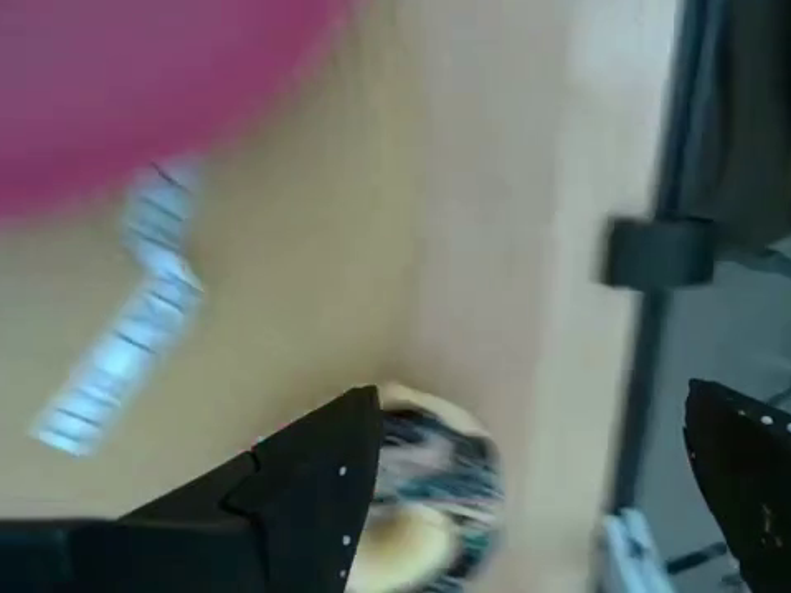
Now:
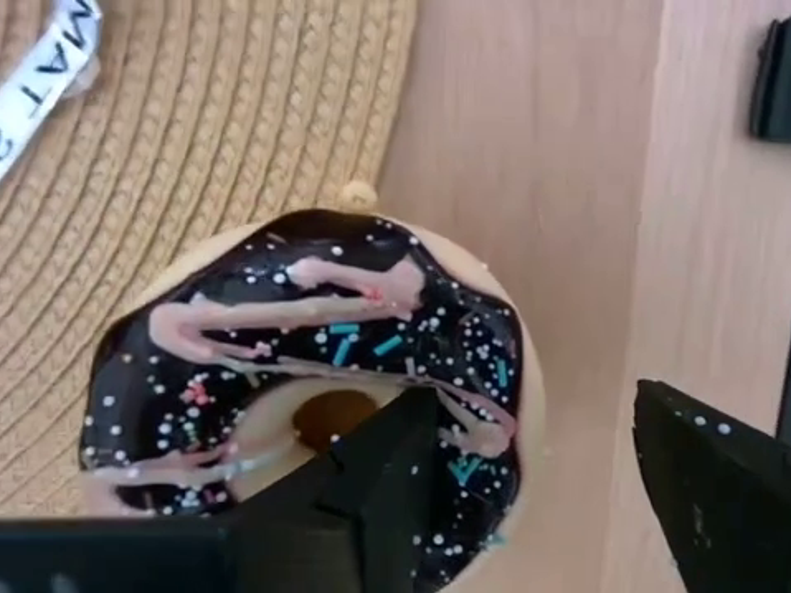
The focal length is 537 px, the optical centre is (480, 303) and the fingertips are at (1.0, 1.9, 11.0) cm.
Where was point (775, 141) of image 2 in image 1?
[617, 286]
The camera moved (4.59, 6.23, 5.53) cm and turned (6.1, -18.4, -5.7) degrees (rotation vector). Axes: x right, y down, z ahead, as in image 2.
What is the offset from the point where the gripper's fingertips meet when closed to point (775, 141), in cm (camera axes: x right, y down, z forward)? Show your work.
Same point in image 1: (617, 286)
Lens distortion: small
With the camera's turn undone = (617, 286) rotated by (-6.1, 18.4, 5.7) degrees = (824, 371)
Disparity in y = 371 − 141 = 230 px
Pixels from centre = 371 − 303 = 68 px
Depth = (focal length × move down − pixels from centre × move ahead) / disparity = (537 × 6.23 − 68 × 5.53) / 230 = (3345.51 − 376.04) / 230 = 2969.47 / 230 = 12.9 cm
Right of the camera = (x − centre x) × depth / focal length = (775 − 480) × 12.9 / 537 = 7.1 cm
Down from the camera = (y − centre y) × depth / focal length = (141 − 303) × 12.9 / 537 = -3.9 cm
From the fingertips = (right, down, depth) − fingertips = (7.1, -3.9, 12.9) − (1.0, 1.9, 11.0) = (6.1, -5.8, 1.9) cm
Would closing now pinch that exact spot? no
